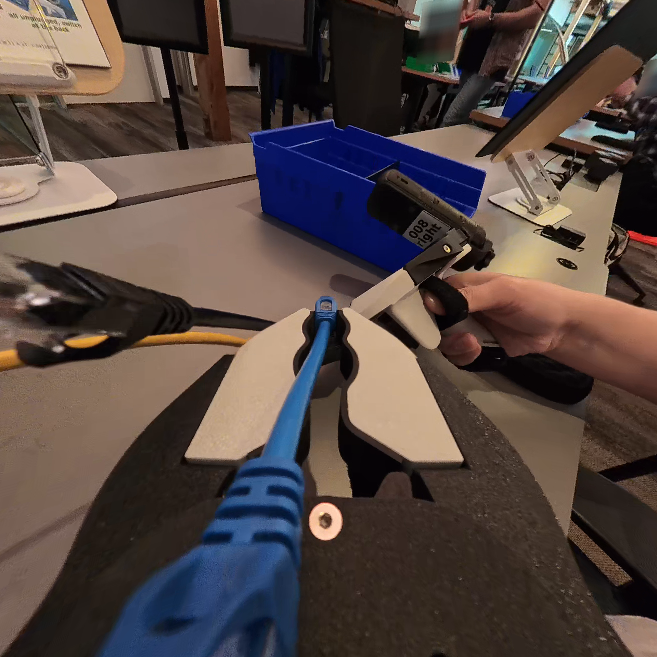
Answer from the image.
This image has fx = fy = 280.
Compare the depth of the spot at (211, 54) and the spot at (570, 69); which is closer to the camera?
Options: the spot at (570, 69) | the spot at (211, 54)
the spot at (570, 69)
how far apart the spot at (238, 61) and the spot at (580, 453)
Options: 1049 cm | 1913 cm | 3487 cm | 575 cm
575 cm
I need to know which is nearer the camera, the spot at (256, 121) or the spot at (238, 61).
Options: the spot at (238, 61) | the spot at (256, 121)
the spot at (256, 121)
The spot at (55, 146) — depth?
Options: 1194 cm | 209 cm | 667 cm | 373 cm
209 cm
